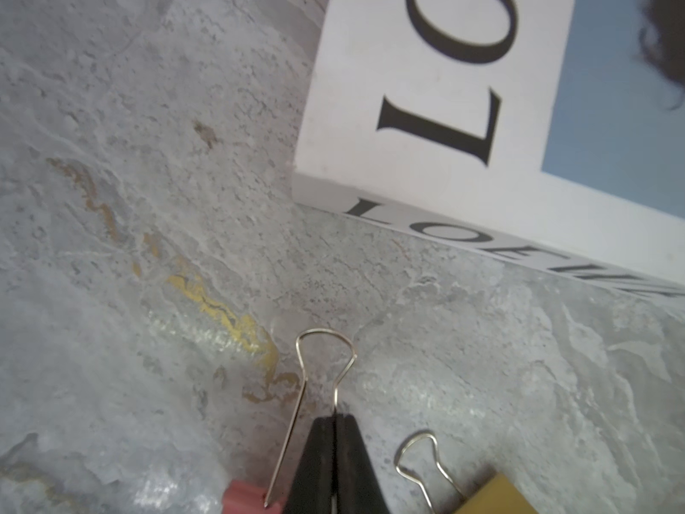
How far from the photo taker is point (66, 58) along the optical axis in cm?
9.8

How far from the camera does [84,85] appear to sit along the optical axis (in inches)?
3.88

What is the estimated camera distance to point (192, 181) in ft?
0.341

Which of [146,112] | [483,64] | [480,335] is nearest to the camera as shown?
[483,64]

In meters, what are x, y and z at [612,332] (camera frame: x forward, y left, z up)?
(0.134, -0.122, -0.032)

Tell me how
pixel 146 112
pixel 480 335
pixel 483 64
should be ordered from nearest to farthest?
pixel 483 64, pixel 146 112, pixel 480 335

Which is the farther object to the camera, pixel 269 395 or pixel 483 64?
pixel 269 395

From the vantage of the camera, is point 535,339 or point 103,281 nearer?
point 103,281

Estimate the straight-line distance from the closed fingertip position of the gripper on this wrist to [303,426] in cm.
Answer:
2.1

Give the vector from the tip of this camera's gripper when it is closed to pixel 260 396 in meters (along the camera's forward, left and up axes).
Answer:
(0.012, 0.028, 0.003)

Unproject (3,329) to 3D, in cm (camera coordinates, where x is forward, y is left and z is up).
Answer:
(9.2, 11.4, -2.3)

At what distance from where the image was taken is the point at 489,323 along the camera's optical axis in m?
0.123

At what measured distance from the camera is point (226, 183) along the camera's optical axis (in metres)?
0.106

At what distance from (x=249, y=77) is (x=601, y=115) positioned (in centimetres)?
11.4

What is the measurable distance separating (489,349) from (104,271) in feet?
0.495

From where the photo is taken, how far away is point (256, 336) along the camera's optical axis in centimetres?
10.7

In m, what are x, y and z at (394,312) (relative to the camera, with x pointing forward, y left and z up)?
(0.116, -0.021, -0.021)

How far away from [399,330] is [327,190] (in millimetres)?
63

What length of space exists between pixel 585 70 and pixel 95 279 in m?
0.165

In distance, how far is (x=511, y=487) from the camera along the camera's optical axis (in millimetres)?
114

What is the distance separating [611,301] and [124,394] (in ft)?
0.667

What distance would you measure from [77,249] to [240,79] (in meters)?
0.081

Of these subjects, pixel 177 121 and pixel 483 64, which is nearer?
pixel 483 64

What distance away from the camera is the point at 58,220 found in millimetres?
96

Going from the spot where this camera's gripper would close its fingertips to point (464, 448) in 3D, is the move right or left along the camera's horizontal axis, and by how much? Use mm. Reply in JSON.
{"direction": "right", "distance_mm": 53}

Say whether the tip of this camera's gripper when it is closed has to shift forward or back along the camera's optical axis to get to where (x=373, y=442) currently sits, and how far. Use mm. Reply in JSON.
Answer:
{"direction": "forward", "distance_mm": 19}

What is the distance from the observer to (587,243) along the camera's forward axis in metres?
0.085
